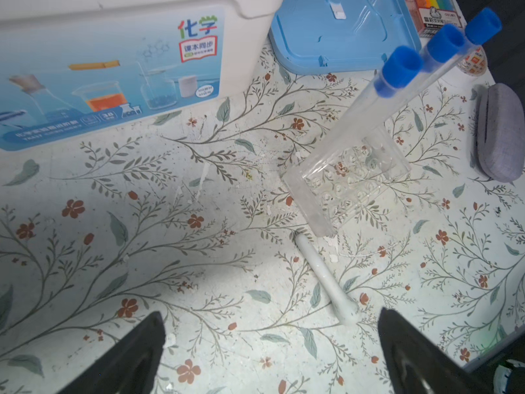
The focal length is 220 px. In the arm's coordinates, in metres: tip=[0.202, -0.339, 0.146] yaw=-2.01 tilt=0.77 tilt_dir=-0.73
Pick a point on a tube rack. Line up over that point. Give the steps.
Tube rack: pixel (349, 181)
Going straight down, the gripper lands at: (233, 289)
Offset right in the image ≈ 0.138 m
Offset up in the image ≈ 0.115 m
Image right, in the arm's axes = (cos(yaw), sin(yaw)) = (cos(-2.01), sin(-2.01)) = (-0.425, -0.905)
Image up, in the arm's axes = (-sin(yaw), cos(yaw)) = (0.905, -0.425)
Move = offset right * image right + offset up * image up = 0.138 * (-0.425, -0.905) + 0.115 * (0.905, -0.425) = (0.045, -0.174) m
New position = tip + move = (0.202, -0.339) + (0.045, -0.174) = (0.247, -0.513) m
Distance to move = sqrt(0.045^2 + (-0.174)^2) = 0.180 m
Lined up already (within 0.02 m)? 0.180 >= 0.02, so no
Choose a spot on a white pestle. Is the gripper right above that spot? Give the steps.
White pestle: pixel (322, 273)
Going straight down, the gripper lands at: (233, 289)
Offset right in the image ≈ 0.088 m
Offset up in the image ≈ 0.014 m
Image right, in the arm's axes = (cos(yaw), sin(yaw)) = (cos(-2.01), sin(-2.01)) = (-0.425, -0.905)
Image up, in the arm's axes = (-sin(yaw), cos(yaw)) = (0.905, -0.425)
Move = offset right * image right + offset up * image up = 0.088 * (-0.425, -0.905) + 0.014 * (0.905, -0.425) = (-0.025, -0.086) m
New position = tip + move = (0.202, -0.339) + (-0.025, -0.086) = (0.177, -0.425) m
Distance to move = sqrt((-0.025)^2 + (-0.086)^2) = 0.090 m
Lined up (within 0.02 m)? 0.090 >= 0.02, so no
